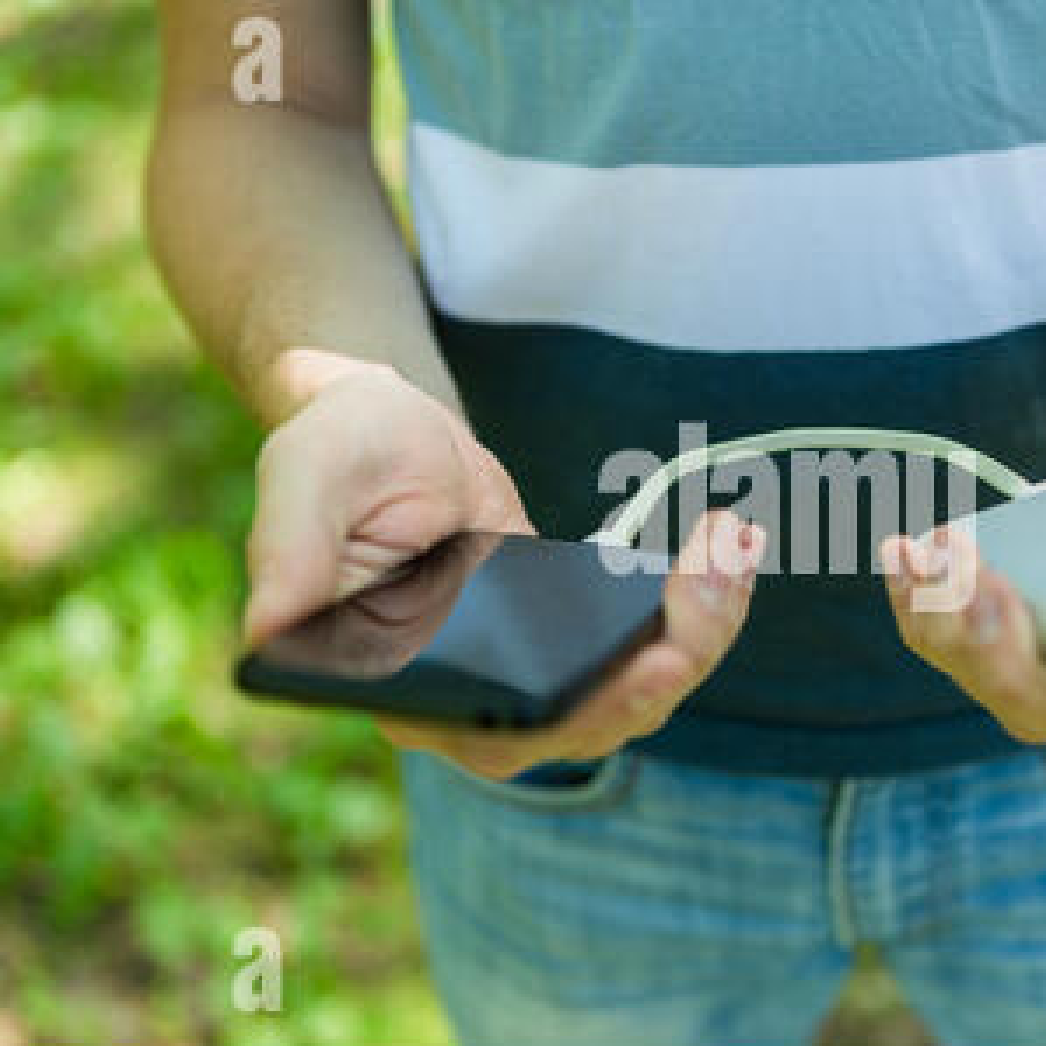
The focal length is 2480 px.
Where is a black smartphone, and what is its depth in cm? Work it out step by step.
Pixel: (470, 634)
Endpoints: (236, 680), (659, 596)
Size in pixels = sqrt((659 - 236)^2 + (680 - 596)^2) = 431 px
Physical size: about 12.1 cm
Depth = focal length * physical size / size in pixels = 2480 * 12.1 / 431 = 69.6 cm
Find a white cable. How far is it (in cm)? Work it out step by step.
Pixel: (806, 442)
Endpoints: (592, 536), (1023, 477)
Size in pixels = sqrt((1023 - 592)^2 + (536 - 477)^2) = 435 px
Physical size: about 13.3 cm
Depth = focal length * physical size / size in pixels = 2480 * 13.3 / 435 = 75.8 cm
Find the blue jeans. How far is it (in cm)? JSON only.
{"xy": [890, 876], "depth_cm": 85.2}
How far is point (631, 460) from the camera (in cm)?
82.3
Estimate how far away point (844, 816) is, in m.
0.848
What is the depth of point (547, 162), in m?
0.799
